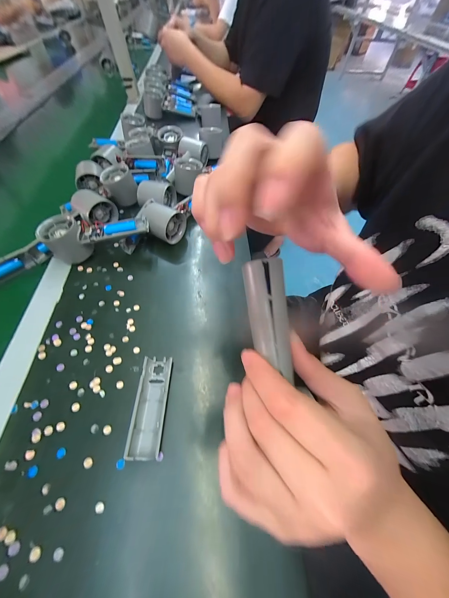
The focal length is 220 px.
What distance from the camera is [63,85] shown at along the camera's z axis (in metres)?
1.040

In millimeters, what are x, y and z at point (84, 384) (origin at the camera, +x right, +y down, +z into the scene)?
(-171, 104, 263)

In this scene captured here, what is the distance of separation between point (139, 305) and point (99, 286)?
3.02 inches

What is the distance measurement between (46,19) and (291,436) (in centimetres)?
287.1

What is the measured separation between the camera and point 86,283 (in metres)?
0.344

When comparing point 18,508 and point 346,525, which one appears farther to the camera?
point 18,508

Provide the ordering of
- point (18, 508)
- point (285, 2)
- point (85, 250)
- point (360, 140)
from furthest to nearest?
point (285, 2), point (85, 250), point (360, 140), point (18, 508)

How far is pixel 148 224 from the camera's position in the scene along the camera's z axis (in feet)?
1.169

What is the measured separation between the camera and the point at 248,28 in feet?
2.135

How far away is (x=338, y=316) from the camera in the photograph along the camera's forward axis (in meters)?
0.296

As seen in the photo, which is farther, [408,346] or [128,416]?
[128,416]

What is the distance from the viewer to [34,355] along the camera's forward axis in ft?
0.914

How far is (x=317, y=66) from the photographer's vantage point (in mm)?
908

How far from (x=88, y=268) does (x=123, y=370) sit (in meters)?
0.190

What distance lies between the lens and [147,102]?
2.168ft

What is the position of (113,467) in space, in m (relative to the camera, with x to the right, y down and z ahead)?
(-0.114, 0.173, 0.223)

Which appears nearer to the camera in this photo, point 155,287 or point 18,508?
point 18,508

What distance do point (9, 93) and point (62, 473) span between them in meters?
1.733

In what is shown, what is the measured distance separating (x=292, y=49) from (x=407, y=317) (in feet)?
3.532

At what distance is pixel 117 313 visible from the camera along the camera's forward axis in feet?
1.041

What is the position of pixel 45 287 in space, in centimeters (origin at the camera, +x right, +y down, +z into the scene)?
(-27.9, -1.8, 33.7)

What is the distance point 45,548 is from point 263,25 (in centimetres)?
119.2

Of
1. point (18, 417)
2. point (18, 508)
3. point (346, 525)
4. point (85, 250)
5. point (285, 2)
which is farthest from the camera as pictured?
point (285, 2)
